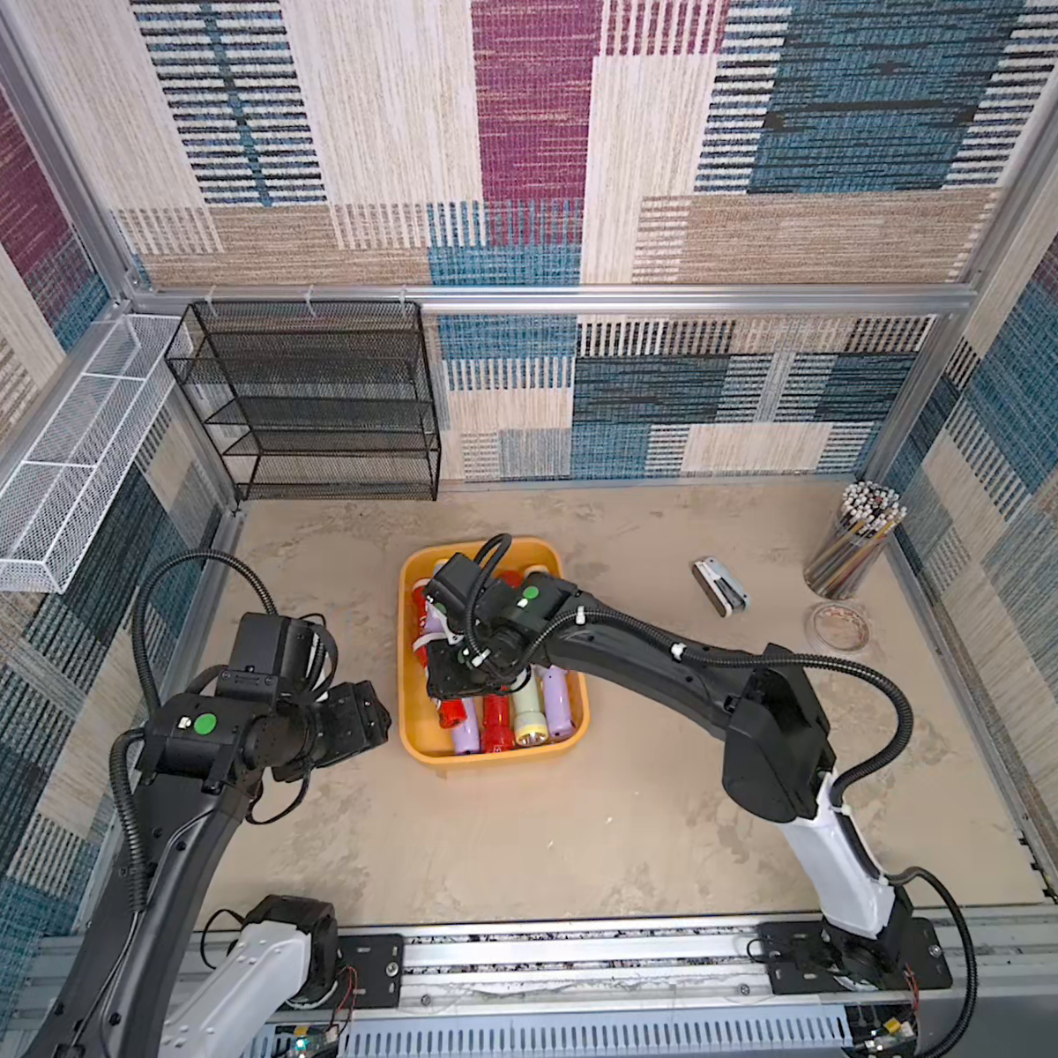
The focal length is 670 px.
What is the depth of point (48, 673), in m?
0.795
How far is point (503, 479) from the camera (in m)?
1.262
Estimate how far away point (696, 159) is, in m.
0.828
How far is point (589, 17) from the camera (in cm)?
71.1
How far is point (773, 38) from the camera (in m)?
0.732
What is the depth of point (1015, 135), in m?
0.822
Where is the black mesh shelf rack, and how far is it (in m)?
(307, 400), 1.113 m
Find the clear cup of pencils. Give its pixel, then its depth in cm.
(870, 511), 92.8 cm
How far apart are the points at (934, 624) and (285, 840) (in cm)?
102.3
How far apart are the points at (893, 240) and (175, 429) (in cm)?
111.9
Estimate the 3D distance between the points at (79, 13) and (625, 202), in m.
0.635
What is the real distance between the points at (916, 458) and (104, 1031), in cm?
124.5
